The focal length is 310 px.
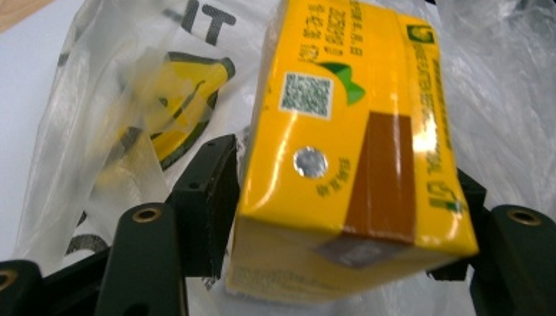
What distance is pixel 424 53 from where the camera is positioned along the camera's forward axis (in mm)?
70

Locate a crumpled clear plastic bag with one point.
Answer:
(121, 127)

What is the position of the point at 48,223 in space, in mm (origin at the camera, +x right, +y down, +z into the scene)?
(-74, 21, 100)

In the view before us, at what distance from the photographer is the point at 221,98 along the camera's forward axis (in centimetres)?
18.0

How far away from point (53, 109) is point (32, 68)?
0.333ft

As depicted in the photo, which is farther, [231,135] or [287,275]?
[231,135]

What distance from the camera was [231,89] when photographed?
182 mm

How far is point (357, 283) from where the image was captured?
0.222 ft

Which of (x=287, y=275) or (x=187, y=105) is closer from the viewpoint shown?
(x=287, y=275)

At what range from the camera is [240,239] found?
0.171 ft

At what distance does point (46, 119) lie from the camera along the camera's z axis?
11.1cm

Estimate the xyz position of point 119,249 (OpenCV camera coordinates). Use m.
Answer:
(-0.031, 0.018, 0.061)

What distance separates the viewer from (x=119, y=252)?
0.060 metres

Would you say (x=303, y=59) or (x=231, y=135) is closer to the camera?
(x=303, y=59)

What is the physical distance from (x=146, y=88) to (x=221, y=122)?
4.3cm

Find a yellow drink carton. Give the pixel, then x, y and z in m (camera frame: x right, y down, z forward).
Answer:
(357,134), at (0.014, -0.004, 0.056)

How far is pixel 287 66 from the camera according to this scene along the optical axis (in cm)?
6.2

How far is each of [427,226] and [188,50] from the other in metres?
0.170

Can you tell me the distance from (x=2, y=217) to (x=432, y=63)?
0.182 metres
